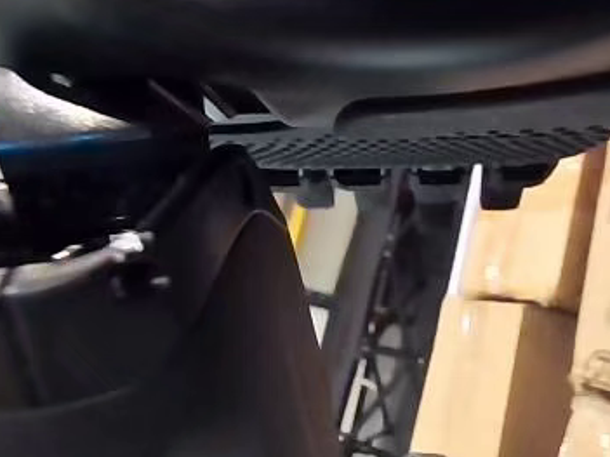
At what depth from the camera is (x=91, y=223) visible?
0.064 meters

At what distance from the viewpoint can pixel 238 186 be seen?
68mm

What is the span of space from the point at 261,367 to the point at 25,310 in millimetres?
26

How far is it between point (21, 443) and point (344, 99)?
47 millimetres

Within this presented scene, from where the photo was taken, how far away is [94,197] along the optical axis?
0.207 ft

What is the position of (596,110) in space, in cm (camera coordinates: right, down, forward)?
(3.4, -1.4, 6.1)

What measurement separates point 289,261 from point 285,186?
0.045 metres

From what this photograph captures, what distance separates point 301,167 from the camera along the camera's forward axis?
0.104 meters

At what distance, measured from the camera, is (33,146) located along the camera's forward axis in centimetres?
6.1

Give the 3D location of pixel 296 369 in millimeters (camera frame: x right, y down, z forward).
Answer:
(-1, 19, 69)

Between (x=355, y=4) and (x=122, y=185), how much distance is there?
0.107ft

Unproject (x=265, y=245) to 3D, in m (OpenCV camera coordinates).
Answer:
(-0.005, 0.002, 0.070)

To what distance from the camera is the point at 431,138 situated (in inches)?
2.95

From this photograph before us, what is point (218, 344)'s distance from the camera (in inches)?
2.26

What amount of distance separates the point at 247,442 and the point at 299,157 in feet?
0.157

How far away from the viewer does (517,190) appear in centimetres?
11.9

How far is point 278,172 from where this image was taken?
0.112 meters
